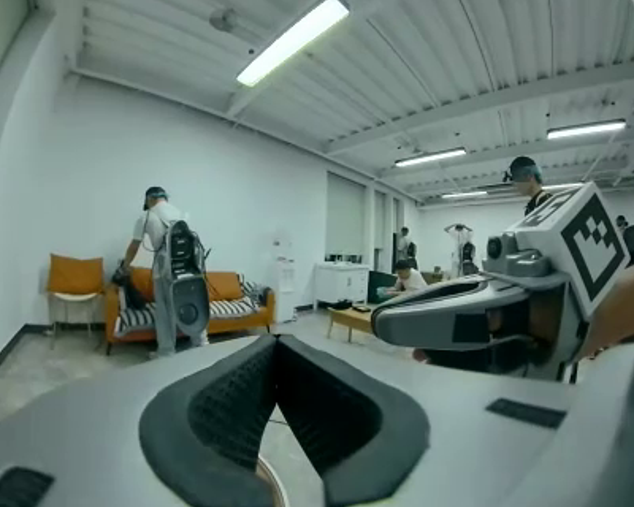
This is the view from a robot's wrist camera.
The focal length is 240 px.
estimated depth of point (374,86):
2.4 m.
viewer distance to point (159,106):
2.1 m.
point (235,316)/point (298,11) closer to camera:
Point (298,11).
